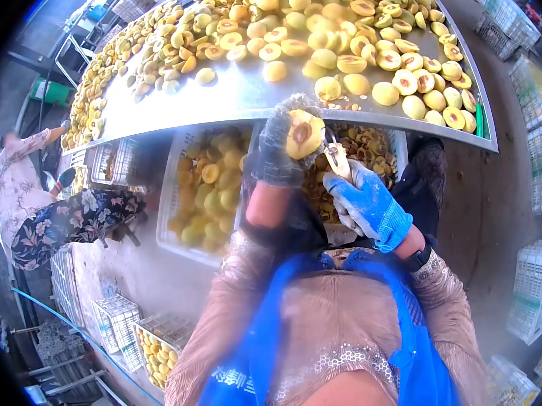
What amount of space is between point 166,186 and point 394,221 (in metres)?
0.751

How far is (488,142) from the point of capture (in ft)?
0.860

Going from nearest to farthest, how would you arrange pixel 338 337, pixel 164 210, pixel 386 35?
pixel 338 337 → pixel 386 35 → pixel 164 210

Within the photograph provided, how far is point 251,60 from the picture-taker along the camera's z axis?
49.1cm

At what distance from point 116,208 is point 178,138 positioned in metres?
0.483

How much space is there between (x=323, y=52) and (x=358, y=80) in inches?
4.38

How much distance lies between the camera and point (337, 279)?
0.949 feet

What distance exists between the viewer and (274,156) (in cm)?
25.0

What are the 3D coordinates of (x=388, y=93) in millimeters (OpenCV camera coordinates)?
(267, -259, 381)

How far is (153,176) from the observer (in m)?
1.090

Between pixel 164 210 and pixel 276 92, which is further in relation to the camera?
pixel 164 210

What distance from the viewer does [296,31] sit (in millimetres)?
547

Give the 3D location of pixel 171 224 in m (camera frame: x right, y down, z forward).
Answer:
(-0.403, 0.082, 0.773)

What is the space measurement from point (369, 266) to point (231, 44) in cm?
70.0

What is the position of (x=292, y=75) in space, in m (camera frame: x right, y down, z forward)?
(0.049, -0.332, 0.468)

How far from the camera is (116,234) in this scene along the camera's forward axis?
49.50 inches

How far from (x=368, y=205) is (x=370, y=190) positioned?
1.9 cm

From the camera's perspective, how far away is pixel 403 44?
34.5 cm

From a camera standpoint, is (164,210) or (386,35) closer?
(386,35)

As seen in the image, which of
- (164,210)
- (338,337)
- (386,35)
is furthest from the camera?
(164,210)

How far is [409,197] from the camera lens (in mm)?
411

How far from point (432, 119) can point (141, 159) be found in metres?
1.331
